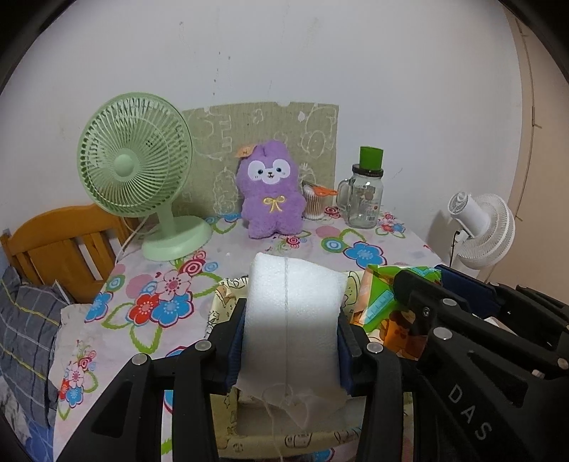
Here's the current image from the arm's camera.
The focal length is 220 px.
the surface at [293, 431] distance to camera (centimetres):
15.5
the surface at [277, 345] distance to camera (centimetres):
8.4
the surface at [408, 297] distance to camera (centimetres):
10.5
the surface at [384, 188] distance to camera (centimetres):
59.8
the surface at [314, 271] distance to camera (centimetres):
10.1
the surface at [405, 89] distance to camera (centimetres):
42.9
